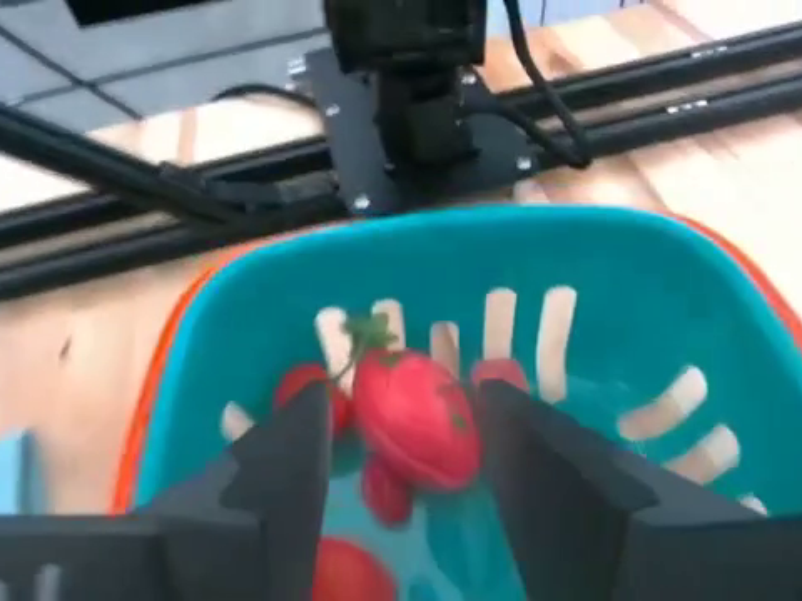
Input: If a pan meant to centre the tupperware at x=667, y=284 went the right way but far too far, which edge of the view would the tupperware at x=667, y=284 drift toward, right or left?
Output: Left
Input: For someone facing the camera, would it be right to tell them the tupperware at x=667, y=284 is on their right compared to the red strawberry at x=415, y=414?
Output: No
Input: Suppose the picture is drawn on a screen starting at its top row. Which shows up first, the red strawberry at x=415, y=414 or the tupperware at x=667, y=284?
Output: The tupperware
Input: If the items were numbered upward starting from the bottom of the picture, which of the tupperware at x=667, y=284 or the red strawberry at x=415, y=414 gets the larger number?
Output: The tupperware
